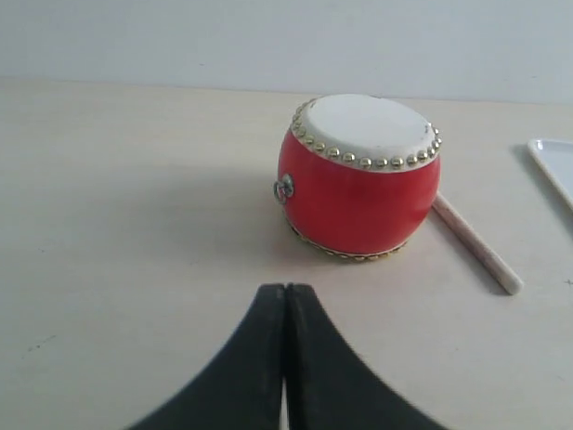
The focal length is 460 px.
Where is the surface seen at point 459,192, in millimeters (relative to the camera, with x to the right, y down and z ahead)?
(191, -25, 508)

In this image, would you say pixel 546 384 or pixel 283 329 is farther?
pixel 546 384

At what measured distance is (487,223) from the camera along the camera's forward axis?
46.8 cm

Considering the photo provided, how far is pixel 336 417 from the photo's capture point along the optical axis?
0.211ft

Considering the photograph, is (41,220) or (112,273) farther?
(41,220)

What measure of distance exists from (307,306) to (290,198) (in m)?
0.28

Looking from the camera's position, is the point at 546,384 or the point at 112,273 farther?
the point at 112,273

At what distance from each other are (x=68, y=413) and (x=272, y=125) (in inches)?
16.31

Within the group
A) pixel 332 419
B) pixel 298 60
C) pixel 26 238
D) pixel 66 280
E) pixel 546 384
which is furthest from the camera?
pixel 298 60

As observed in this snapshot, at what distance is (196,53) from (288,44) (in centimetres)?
13.1

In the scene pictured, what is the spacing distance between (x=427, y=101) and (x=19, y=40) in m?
0.59

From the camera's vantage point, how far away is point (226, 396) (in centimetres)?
7.0

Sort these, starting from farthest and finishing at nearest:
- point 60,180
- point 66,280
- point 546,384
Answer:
point 60,180
point 66,280
point 546,384

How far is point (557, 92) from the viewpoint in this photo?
0.74m

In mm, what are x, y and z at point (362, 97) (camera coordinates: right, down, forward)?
(70, -109, 418)

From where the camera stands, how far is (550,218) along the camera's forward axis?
48.4cm

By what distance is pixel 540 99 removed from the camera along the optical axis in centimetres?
74.4

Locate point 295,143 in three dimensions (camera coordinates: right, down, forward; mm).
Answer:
(8, -58, 368)

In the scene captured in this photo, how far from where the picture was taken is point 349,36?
644mm

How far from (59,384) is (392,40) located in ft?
1.93

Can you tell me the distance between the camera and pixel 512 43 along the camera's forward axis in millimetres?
675

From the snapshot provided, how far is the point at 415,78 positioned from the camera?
697 mm

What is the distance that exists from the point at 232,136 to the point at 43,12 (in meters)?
0.30
